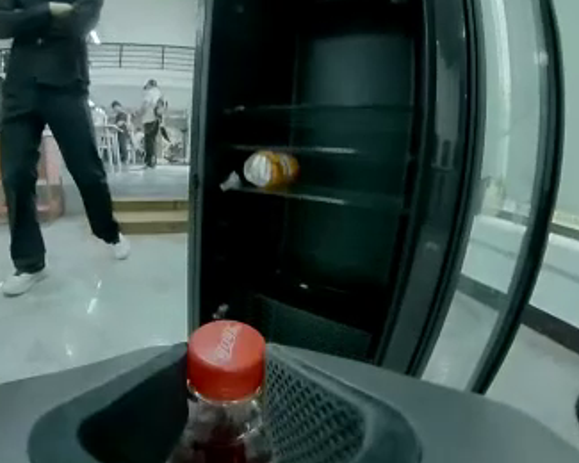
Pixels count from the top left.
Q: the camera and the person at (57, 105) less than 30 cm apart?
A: no
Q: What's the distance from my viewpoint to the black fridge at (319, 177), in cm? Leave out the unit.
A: 63.7
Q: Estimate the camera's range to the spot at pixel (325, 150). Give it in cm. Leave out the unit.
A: 59.3
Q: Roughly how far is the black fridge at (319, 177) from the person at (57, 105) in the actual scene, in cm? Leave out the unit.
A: 109.7
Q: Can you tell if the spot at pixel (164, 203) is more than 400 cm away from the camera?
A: no
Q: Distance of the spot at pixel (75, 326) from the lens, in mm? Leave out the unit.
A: 697
